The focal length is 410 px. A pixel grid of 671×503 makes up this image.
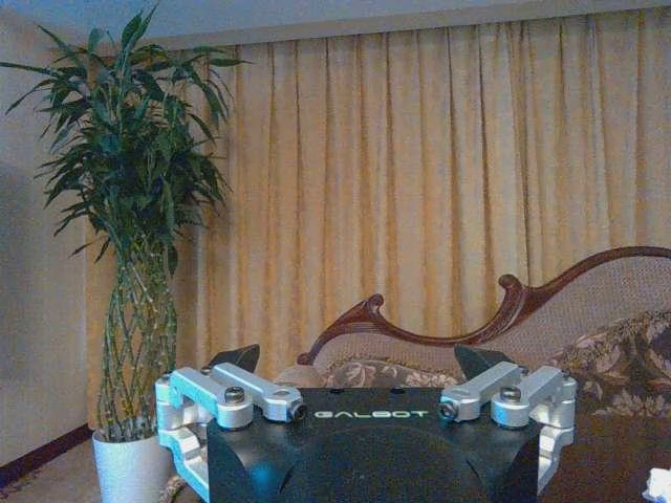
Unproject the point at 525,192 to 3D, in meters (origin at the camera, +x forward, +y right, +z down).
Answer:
(2.222, 1.020, -0.345)

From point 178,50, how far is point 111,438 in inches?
82.22

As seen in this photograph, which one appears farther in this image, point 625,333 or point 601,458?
point 625,333

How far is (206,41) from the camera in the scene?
2.206 meters

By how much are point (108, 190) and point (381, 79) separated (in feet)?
5.081

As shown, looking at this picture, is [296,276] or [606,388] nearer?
[606,388]

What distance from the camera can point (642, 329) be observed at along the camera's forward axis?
1.393m

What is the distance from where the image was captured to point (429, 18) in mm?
2182

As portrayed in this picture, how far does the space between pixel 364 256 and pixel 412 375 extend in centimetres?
92.1

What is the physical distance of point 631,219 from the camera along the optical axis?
216.0 cm

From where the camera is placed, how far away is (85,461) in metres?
2.192

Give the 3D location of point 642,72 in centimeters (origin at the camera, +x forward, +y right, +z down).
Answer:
(218.1, 162.5, -97.6)

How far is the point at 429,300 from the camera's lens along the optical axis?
2266mm

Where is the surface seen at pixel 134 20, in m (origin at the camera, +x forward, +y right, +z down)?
(1.623, -0.803, -0.935)

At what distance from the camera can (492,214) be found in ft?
7.230

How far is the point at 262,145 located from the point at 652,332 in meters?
2.043

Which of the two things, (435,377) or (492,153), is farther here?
(492,153)

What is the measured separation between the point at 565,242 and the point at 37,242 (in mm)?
2860

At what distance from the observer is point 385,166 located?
2311mm

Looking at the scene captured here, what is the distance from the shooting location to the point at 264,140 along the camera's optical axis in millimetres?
2419

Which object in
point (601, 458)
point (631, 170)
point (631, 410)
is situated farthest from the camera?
point (631, 170)

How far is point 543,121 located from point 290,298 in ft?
5.606

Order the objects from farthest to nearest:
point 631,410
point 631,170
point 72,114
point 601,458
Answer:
point 631,170 > point 72,114 > point 631,410 > point 601,458
